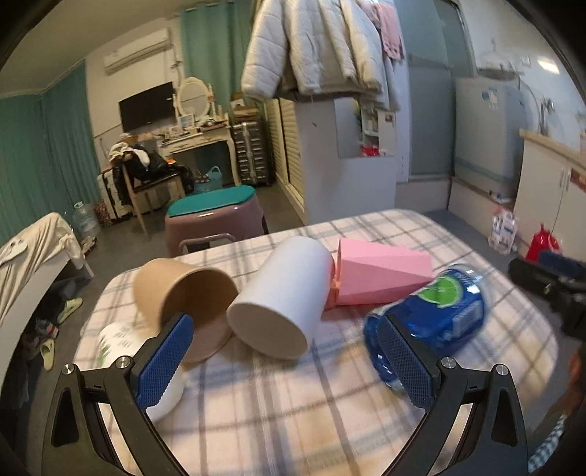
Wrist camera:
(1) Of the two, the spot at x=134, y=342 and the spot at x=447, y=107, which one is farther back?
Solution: spot at x=447, y=107
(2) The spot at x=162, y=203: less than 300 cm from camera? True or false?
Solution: true
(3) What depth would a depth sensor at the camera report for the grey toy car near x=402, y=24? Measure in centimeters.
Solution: grey toy car not visible
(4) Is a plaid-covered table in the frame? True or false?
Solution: true
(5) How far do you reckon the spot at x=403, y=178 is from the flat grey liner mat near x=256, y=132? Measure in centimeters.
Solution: not in this picture
